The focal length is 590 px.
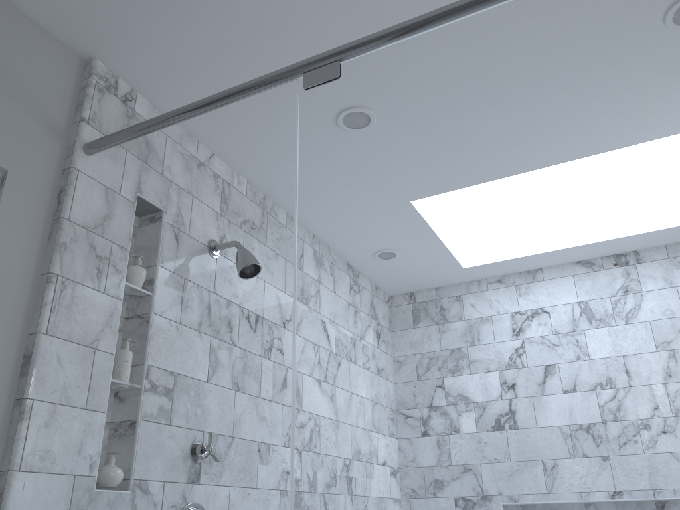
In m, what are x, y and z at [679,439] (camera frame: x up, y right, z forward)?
(-1.42, 2.62, 4.55)

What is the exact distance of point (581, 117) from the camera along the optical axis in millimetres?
5147

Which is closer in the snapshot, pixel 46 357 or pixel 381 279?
pixel 46 357

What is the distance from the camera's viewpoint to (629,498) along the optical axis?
4420 mm

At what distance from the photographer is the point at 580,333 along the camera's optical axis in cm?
539

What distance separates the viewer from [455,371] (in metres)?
5.63

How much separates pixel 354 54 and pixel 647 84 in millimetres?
4466

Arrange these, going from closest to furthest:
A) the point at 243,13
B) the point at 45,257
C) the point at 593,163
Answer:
the point at 45,257 < the point at 243,13 < the point at 593,163

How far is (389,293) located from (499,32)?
110 inches

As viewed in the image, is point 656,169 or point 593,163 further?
point 656,169

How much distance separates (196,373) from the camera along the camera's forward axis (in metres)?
4.69

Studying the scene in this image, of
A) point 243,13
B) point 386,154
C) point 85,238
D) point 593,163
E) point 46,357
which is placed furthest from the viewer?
point 386,154

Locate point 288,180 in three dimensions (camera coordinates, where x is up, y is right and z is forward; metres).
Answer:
(0.74, -0.51, 5.89)

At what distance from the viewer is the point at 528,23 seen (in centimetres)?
514

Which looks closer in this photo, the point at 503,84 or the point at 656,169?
the point at 503,84

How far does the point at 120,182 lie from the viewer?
5534 millimetres

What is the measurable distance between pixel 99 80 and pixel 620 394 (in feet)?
15.4

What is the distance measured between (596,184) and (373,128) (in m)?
2.32

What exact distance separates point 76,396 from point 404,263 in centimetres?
327

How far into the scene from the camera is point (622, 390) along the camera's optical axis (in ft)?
16.2

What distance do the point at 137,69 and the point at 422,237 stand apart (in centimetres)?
429

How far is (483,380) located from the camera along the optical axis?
18.0ft

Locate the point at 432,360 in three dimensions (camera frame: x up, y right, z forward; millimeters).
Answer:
(-1041, 911, 5790)
